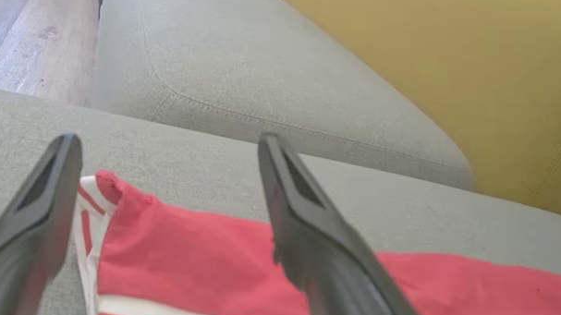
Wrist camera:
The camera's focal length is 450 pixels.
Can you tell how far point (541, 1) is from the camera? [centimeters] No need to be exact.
82
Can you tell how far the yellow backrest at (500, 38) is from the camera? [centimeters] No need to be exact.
85
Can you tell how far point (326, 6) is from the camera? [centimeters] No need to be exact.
136
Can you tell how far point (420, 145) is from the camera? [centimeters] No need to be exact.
73
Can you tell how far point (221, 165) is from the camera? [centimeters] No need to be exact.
35
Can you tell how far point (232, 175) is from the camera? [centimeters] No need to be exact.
34
